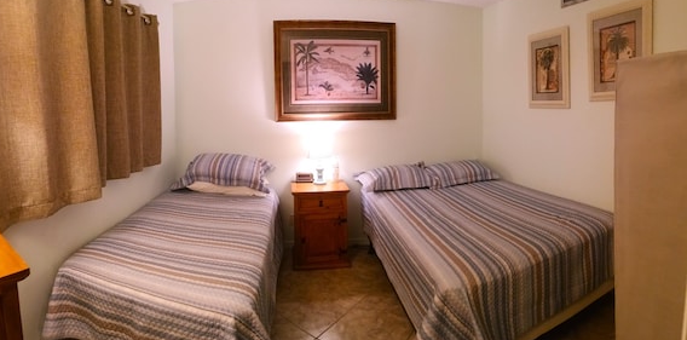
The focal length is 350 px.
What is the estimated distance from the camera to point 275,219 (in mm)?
2507

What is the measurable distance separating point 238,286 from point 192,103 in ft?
7.00

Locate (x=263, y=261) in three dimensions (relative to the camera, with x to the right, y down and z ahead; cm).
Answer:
(-37, 42, 159)

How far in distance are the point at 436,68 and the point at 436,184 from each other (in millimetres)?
1106

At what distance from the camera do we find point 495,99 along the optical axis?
3271mm

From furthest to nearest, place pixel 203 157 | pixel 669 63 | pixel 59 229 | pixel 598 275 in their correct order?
pixel 203 157 > pixel 598 275 > pixel 59 229 > pixel 669 63

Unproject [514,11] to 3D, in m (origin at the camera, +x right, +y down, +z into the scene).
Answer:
(1.42, -1.32, 2.98)

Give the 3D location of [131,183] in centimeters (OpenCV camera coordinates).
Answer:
(-139, 9, 225)

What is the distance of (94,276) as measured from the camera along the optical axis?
53.4 inches

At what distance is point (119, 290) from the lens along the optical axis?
127cm

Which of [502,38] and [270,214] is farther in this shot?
[502,38]

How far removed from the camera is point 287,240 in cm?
323

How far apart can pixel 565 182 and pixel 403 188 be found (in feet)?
3.76

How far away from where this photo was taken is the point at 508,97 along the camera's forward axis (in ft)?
10.2

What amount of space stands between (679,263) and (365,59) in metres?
2.47

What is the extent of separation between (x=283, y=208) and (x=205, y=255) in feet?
5.35

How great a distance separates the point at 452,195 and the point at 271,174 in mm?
1529

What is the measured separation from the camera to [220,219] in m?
2.09

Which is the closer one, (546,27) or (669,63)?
(669,63)

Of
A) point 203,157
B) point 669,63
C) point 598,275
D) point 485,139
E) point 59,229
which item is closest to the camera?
point 669,63

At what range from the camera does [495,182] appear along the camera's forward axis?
311 centimetres

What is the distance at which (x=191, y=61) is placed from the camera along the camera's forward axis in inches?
115

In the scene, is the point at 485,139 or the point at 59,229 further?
the point at 485,139
